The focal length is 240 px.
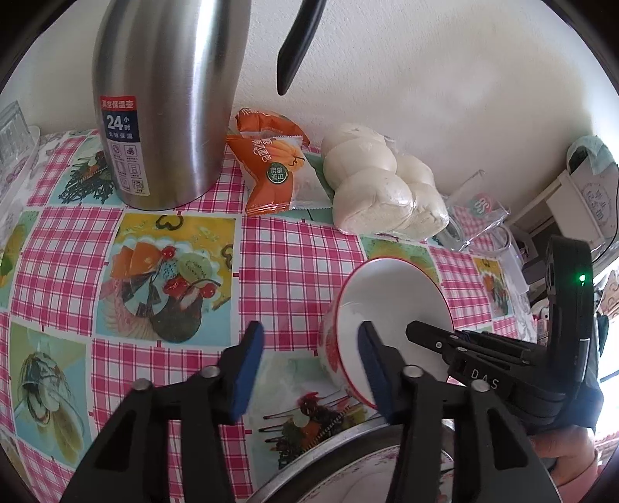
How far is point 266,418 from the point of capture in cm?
14.7

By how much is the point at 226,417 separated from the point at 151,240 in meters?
0.17

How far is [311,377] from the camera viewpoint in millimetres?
172

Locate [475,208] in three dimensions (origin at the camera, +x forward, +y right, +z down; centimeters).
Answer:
(27.9, 24.6, -8.4)

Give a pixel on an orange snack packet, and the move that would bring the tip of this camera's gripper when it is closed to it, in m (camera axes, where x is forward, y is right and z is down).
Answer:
[271, 174], offset (0.066, -0.032, -0.115)

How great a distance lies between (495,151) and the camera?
1.099 ft

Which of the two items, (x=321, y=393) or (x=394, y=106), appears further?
(x=394, y=106)

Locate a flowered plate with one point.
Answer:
(387, 473)

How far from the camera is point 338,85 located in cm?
25.0

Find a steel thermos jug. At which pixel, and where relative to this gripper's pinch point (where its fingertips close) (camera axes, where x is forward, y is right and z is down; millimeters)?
(163, 116), offset (-18, -97, -134)

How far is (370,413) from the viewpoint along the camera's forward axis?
0.17m

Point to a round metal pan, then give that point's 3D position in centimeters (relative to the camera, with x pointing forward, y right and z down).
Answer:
[348,439], at (11.0, 2.4, 10.2)

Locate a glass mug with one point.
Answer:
(478, 217)

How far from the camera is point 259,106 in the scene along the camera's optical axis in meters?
0.27

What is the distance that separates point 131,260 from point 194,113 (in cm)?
12.6

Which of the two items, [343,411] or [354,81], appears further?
[354,81]

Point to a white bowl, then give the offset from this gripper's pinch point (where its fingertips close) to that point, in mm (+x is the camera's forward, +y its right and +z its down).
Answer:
(391,306), offset (72, 75, 2)

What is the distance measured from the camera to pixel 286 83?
4.84 inches

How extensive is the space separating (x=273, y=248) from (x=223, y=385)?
0.497 ft

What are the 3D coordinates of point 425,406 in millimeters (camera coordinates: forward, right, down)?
(56, 35, 42)

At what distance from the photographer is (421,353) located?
179mm

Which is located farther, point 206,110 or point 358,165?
point 358,165

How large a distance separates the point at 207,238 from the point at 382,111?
0.30 m
